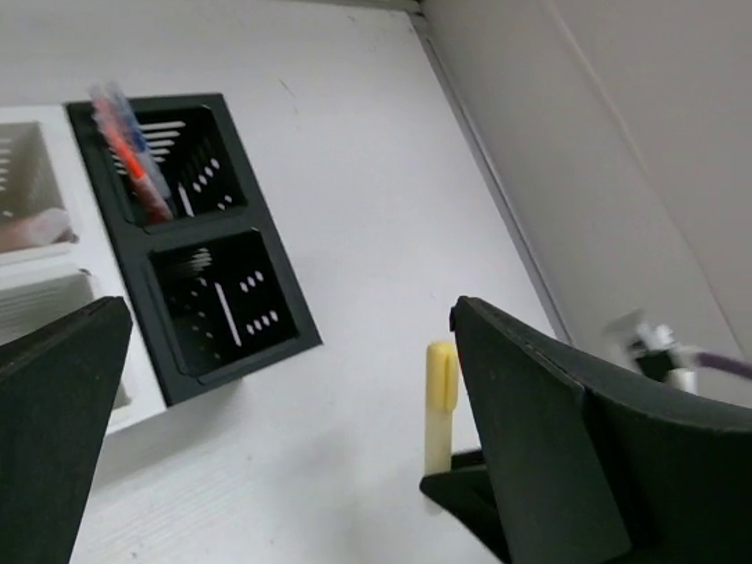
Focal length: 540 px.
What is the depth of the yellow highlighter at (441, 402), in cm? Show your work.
Actual size ≈ 8.9 cm
Edge pixels: (440, 471), (443, 342)
Apparent size = √((443 - 440)² + (471 - 342)²) = 129 px
Distance = focal length × actual size / apparent size = 540 × 8.9 / 129 = 37.3 cm
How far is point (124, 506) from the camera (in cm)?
37.2
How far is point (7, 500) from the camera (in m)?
0.091
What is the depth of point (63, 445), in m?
0.110
